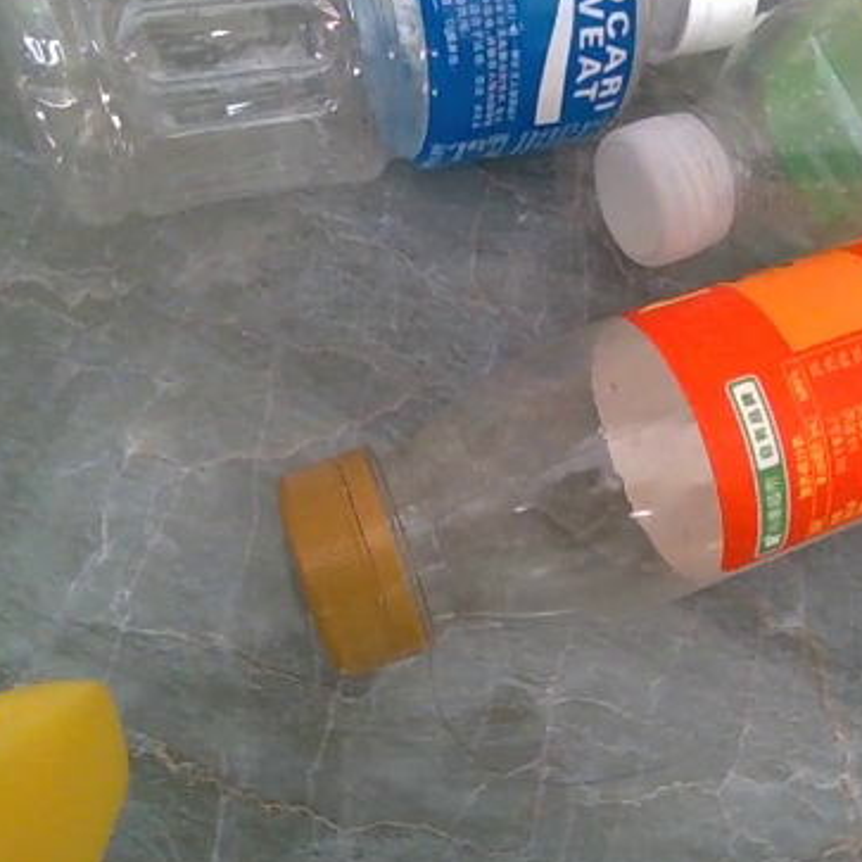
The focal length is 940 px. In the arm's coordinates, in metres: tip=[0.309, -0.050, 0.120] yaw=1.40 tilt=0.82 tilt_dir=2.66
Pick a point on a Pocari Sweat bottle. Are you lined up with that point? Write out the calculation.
Pocari Sweat bottle: pixel (229, 32)
Where the gripper would land, going straight down: (426, 711)
Offset right in the picture ≈ -0.048 m
Offset up in the picture ≈ 0.114 m
Picture right, in the arm's axes = (cos(yaw), sin(yaw)) = (cos(1.40), sin(1.40)) = (0.170, 0.985)
Picture up, in the arm's axes = (-sin(yaw), cos(yaw)) = (-0.985, 0.170)
Move = offset right × picture right + offset up × picture up = -0.048 × (0.170, 0.985) + 0.114 × (-0.985, 0.170) = (-0.120, -0.028) m
Goal = tip + move = (0.309, -0.050) + (-0.120, -0.028) = (0.189, -0.078) m
Distance to move = √((-0.120)² + (-0.028)²) = 0.123 m
Lined up (within 0.02 m)? 0.123 ≥ 0.02, so no
